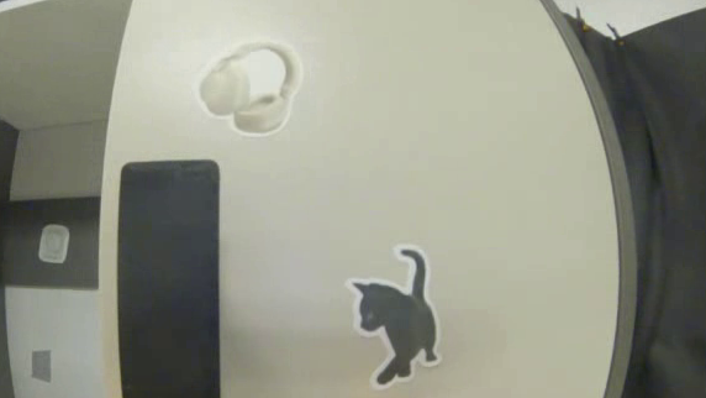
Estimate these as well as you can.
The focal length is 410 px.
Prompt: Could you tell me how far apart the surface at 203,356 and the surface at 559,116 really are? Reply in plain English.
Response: I'd say 0.215 metres.

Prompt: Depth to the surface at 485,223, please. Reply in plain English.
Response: It's roughly 0.166 metres from the lens.

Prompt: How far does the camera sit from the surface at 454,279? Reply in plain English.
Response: I'd estimate 0.157 metres.

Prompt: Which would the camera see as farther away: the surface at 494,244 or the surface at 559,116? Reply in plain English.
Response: That's the surface at 559,116.

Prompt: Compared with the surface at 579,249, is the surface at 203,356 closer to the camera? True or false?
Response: True.

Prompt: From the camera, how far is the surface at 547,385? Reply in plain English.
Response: Around 0.160 metres.

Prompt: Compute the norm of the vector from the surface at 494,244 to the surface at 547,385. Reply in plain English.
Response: ~0.085 metres

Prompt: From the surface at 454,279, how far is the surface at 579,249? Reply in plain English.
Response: Roughly 0.081 metres in a straight line.

